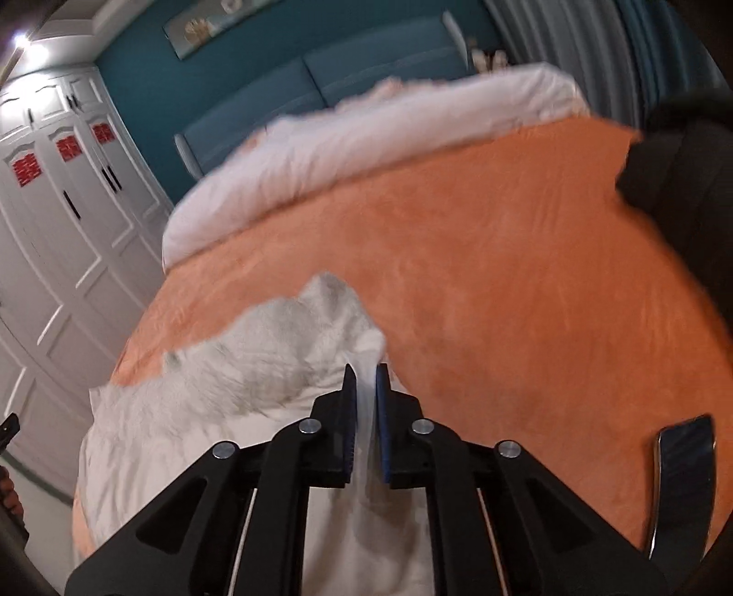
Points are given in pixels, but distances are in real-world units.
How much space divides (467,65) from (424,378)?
183.0 centimetres

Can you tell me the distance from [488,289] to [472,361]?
3.66 inches

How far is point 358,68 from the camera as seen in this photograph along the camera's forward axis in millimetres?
1218

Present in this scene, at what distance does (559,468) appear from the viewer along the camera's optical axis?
0.450ft

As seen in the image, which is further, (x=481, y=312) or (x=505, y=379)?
(x=481, y=312)

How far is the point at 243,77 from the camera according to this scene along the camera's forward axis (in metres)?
1.231

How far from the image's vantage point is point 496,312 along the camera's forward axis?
0.866ft

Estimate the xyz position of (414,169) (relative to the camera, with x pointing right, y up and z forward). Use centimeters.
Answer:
(12.4, 32.0, 64.9)

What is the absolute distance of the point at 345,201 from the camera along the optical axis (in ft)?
2.134

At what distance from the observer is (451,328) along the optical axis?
275 mm

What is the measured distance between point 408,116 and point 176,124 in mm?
1727

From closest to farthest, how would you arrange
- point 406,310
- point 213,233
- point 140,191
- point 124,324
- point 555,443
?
1. point 555,443
2. point 406,310
3. point 213,233
4. point 124,324
5. point 140,191

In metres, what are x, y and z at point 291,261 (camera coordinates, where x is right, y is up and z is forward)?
(-0.142, 0.070, 0.533)

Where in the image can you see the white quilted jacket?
[257, 362]

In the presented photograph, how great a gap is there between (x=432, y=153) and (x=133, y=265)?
1.745 meters

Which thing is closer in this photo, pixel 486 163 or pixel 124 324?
pixel 486 163

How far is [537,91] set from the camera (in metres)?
0.609

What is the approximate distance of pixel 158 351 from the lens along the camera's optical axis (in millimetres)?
527
